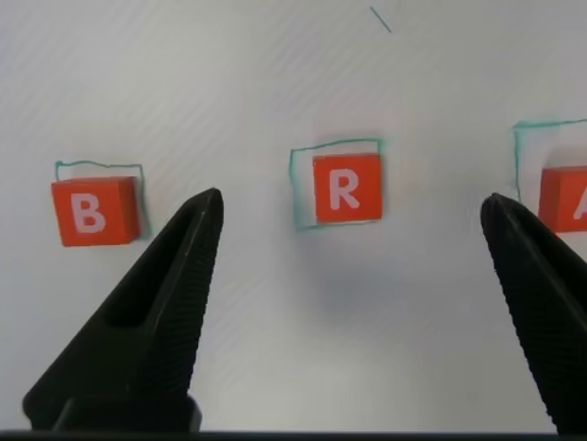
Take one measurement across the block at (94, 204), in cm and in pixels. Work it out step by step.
Actual span: about 2.9 cm
Edges: (93, 177), (97, 243)
Span in the image = sqrt((97 - 93)^2 + (243 - 177)^2) = 66 px
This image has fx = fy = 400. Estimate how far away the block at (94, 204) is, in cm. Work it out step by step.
Depth = focal length * actual span / span in the image = 400 * 2.9 / 66 = 17.6 cm
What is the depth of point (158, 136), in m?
0.18
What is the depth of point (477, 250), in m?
0.20
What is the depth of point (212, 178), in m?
0.19
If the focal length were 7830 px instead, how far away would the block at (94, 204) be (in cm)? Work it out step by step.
Depth = focal length * actual span / span in the image = 7830 * 2.9 / 66 = 344.0 cm
